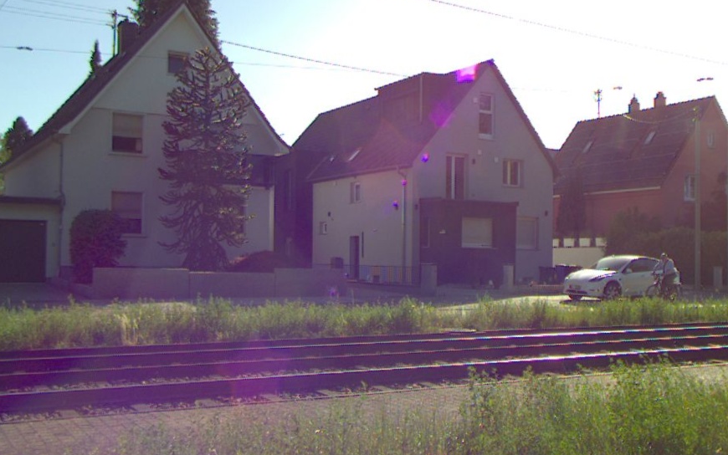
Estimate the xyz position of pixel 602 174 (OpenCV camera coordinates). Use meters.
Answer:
(13.85, -2.95, 47.89)

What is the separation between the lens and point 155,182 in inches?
1200

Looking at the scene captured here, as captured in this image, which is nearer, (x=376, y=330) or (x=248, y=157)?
(x=376, y=330)

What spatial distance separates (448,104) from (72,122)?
53.7 ft

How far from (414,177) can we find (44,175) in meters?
15.2

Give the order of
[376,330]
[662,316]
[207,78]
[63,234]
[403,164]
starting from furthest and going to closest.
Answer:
1. [403,164]
2. [207,78]
3. [63,234]
4. [662,316]
5. [376,330]

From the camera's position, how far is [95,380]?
9.77m

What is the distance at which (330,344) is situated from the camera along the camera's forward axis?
13189 millimetres

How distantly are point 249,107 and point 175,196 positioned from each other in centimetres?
598

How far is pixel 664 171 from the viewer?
147 feet

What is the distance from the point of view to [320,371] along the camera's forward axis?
10.7 meters

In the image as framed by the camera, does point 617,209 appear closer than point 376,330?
No

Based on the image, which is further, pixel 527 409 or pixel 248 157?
pixel 248 157

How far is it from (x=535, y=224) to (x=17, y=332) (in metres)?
31.0

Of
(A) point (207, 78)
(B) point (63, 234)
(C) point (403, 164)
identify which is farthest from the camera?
(C) point (403, 164)

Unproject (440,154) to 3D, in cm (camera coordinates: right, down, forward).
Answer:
(345, -314, 3702)

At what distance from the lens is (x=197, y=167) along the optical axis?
27.2m

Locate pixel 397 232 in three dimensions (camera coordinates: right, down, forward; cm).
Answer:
(150, 24, 3667)

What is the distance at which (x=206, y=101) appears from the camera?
28878 millimetres

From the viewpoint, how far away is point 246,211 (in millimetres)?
31176

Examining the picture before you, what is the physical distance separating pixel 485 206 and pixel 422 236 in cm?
311

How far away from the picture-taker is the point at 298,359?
41.7 ft

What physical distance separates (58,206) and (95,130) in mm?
2946
